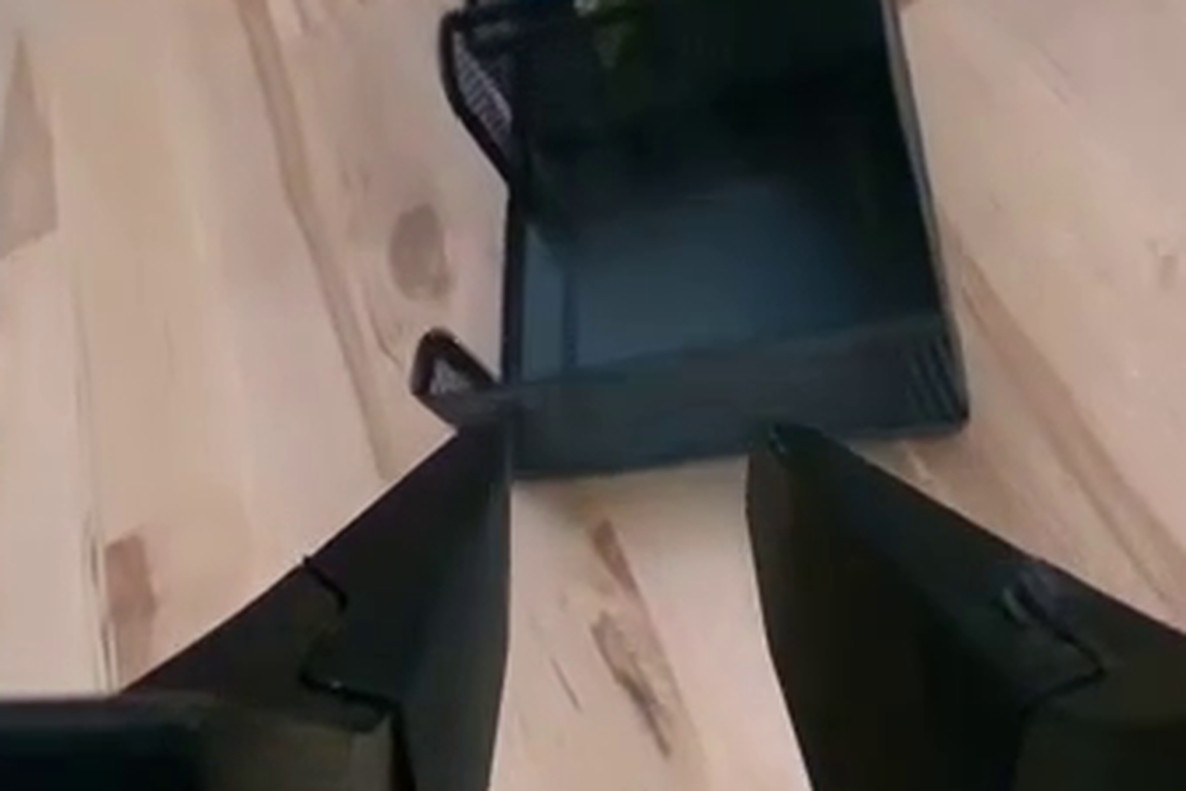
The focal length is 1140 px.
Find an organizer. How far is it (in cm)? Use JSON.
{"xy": [673, 82], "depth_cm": 29.9}
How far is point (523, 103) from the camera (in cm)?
30.6
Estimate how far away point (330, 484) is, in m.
0.290
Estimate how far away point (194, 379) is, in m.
0.326
